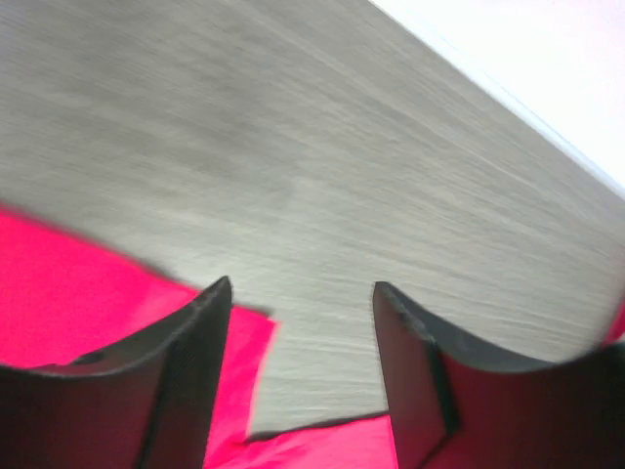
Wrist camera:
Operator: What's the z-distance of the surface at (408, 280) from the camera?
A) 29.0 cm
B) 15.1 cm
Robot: A)
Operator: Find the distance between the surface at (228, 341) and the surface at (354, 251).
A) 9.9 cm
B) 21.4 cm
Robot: A)
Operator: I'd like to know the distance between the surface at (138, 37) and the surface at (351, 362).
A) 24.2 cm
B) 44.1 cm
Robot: A)
